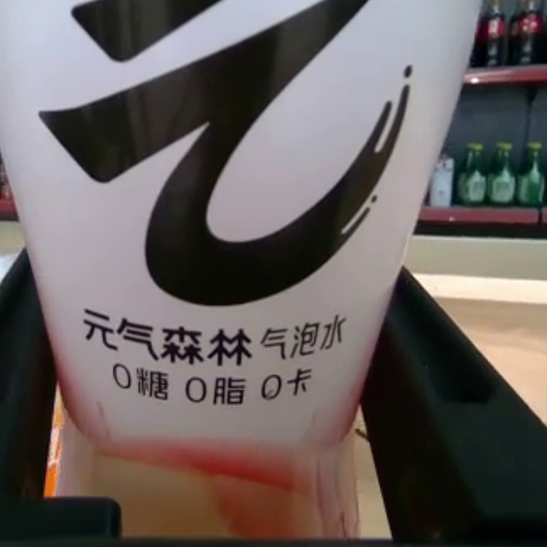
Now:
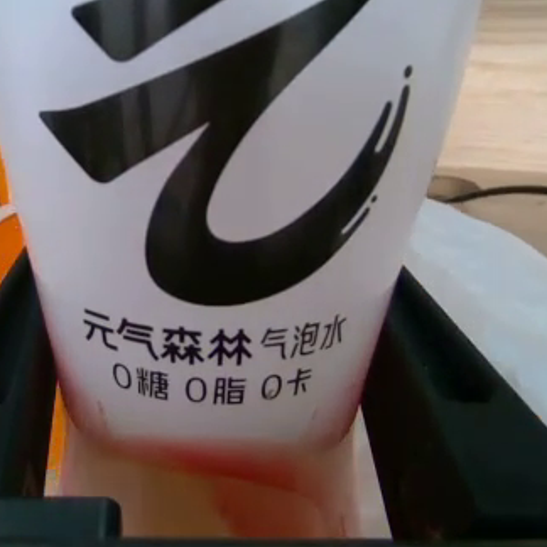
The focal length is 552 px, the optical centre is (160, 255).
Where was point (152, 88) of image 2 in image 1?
on the gripper
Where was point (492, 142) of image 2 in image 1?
hidden
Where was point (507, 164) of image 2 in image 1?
hidden
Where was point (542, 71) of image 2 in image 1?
hidden
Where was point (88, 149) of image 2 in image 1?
on the gripper
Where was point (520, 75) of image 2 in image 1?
hidden
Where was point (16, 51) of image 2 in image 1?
on the gripper
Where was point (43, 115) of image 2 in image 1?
on the gripper
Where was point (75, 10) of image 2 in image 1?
on the gripper
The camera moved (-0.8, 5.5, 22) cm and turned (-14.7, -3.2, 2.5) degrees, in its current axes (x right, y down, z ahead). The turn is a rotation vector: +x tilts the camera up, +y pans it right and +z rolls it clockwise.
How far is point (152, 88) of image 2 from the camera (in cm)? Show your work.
In image 1: it moves with the camera, so can't triangulate
Depth ≈ 5.6 cm
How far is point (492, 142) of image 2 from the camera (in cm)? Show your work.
In image 1: hidden, so can't triangulate
Depth ≈ 37.5 cm
